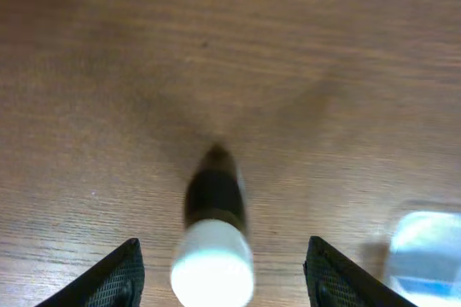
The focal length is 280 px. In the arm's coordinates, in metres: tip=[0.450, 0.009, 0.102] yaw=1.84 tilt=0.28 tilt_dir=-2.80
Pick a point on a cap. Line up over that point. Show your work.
Cap: at (212, 266)
Going straight down, the gripper lands at: (224, 247)
Offset right in the picture ≈ -0.004 m
Offset up in the picture ≈ -0.006 m
Picture right, in the arm's axes = (cos(yaw), sin(yaw)) = (cos(1.84), sin(1.84)) = (-0.266, 0.964)
Picture up, in the arm's axes = (-sin(yaw), cos(yaw)) = (-0.964, -0.266)
Move = offset right · picture right + offset up · picture up = -0.004 · (-0.266, 0.964) + (-0.006) · (-0.964, -0.266) = (0.007, -0.002) m
Goal = tip + move = (0.450, 0.009) + (0.007, -0.002) = (0.457, 0.007) m
Distance to move = √(0.007² + (-0.002)²) = 0.007 m
Already lined up (within 0.02 m)? 0.007 < 0.02, so yes
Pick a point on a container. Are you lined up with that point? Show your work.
Container: at (448, 255)
Going straight down, the gripper lands at: (224, 247)
Offset right in the picture ≈ 0.176 m
Offset up in the picture ≈ -0.066 m
Picture right, in the arm's axes = (cos(yaw), sin(yaw)) = (cos(1.84), sin(1.84)) = (-0.266, 0.964)
Picture up, in the arm's axes = (-sin(yaw), cos(yaw)) = (-0.964, -0.266)
Move = offset right · picture right + offset up · picture up = 0.176 · (-0.266, 0.964) + (-0.066) · (-0.964, -0.266) = (0.017, 0.187) m
Goal = tip + move = (0.450, 0.009) + (0.017, 0.187) = (0.467, 0.196) m
Distance to move = √(0.017² + 0.187²) = 0.188 m
Lined up (within 0.02 m)? 0.188 ≥ 0.02, so no
